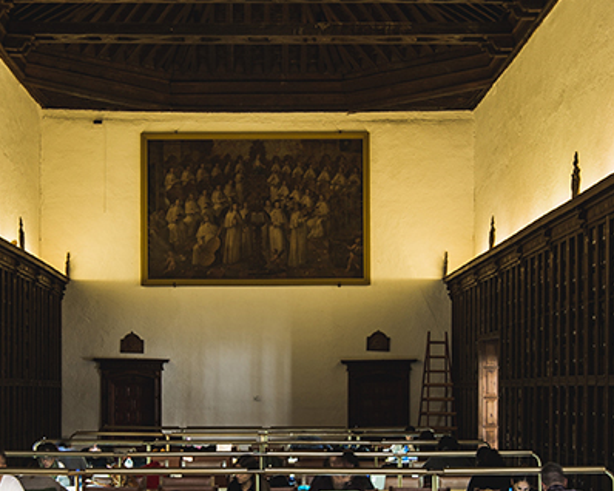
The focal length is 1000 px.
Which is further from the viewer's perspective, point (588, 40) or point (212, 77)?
point (212, 77)

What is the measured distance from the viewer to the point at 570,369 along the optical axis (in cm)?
1316

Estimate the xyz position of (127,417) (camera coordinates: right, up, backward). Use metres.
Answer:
(-3.81, -3.64, -20.70)

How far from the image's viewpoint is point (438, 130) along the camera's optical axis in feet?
72.0

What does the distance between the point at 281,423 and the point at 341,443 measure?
9.47m

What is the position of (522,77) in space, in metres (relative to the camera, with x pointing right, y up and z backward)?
(3.73, 2.86, -18.21)

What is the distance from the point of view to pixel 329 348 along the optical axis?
69.7ft

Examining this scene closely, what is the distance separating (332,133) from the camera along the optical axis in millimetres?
21727

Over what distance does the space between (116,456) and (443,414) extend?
1157cm

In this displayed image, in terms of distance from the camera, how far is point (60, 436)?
20.5 metres

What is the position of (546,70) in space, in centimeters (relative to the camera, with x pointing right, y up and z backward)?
(376, 270, -1651)

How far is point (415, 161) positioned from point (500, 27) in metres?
4.00

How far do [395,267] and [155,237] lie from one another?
5.15m

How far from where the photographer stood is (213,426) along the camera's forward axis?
64.0 feet

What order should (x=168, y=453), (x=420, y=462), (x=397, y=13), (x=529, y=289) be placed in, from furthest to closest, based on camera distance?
(x=397, y=13) > (x=529, y=289) > (x=420, y=462) > (x=168, y=453)

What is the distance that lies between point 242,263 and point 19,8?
21.9 ft

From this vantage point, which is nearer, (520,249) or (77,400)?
(520,249)

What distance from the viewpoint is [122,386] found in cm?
2083

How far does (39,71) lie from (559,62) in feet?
33.0

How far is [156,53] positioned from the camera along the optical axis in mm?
21179

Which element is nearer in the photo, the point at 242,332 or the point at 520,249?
the point at 520,249

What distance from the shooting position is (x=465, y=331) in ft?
65.9

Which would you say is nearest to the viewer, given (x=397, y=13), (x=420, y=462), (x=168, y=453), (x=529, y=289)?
(x=168, y=453)
